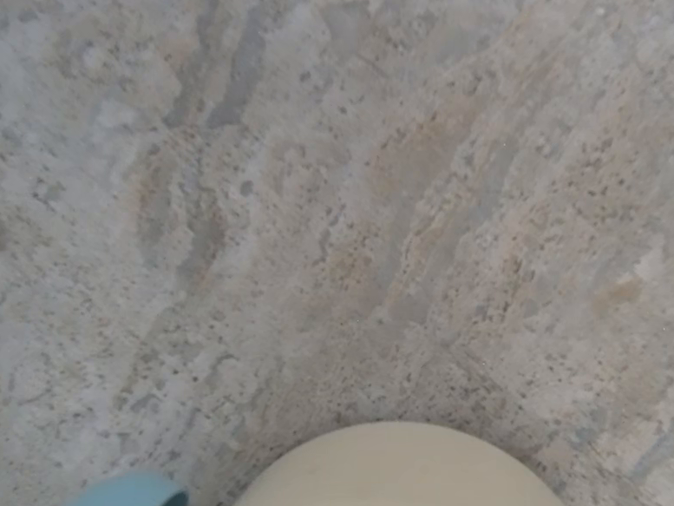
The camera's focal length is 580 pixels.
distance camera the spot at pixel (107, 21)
12.7 centimeters.
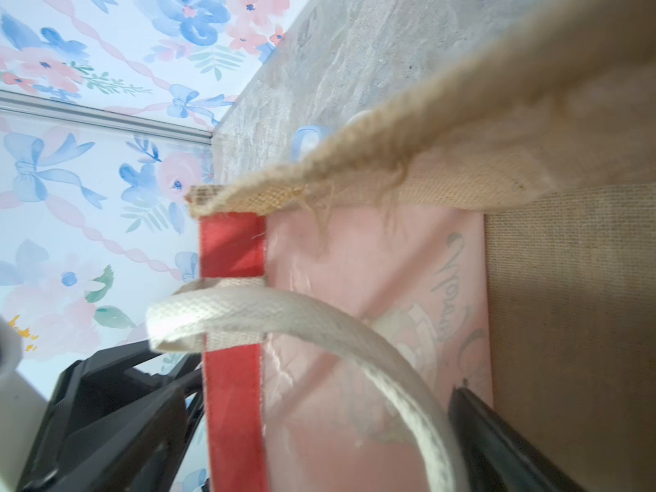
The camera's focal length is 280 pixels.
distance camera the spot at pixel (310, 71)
45.4 centimeters.
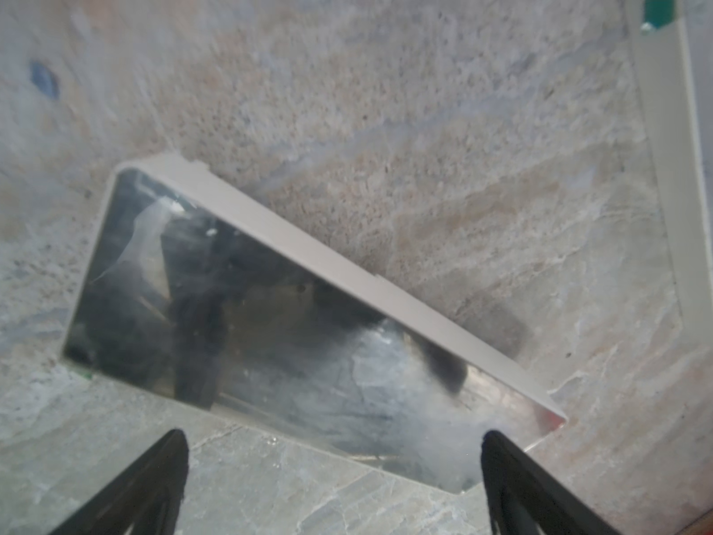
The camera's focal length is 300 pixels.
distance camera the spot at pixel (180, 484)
8.8 centimeters.
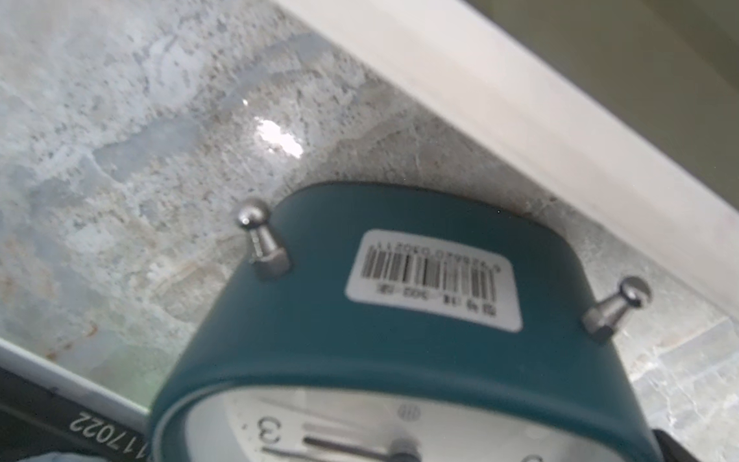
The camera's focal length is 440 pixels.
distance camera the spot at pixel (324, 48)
10.0 centimeters.
